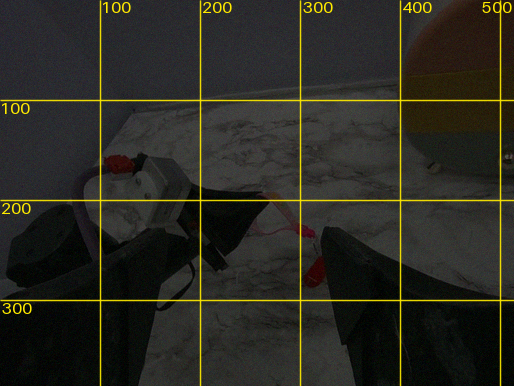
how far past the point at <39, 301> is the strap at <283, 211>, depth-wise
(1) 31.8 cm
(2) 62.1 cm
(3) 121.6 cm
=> 1
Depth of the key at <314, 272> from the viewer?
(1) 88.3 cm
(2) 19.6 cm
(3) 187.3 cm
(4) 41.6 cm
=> 4
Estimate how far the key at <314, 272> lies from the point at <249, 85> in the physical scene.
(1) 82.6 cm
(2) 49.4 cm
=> 2
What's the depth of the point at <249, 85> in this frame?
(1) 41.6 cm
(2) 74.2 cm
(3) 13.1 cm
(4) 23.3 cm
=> 2
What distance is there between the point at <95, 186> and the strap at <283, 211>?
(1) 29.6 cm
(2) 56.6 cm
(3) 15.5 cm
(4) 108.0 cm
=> 2
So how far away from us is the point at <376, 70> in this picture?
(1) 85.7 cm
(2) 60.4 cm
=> 2
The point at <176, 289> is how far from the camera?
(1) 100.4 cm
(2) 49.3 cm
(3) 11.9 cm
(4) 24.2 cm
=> 2
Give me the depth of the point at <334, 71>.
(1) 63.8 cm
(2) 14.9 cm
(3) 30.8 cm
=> 1
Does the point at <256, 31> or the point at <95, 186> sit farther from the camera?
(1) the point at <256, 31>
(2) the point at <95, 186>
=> 2
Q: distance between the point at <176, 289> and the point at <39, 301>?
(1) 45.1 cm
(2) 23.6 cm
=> 1
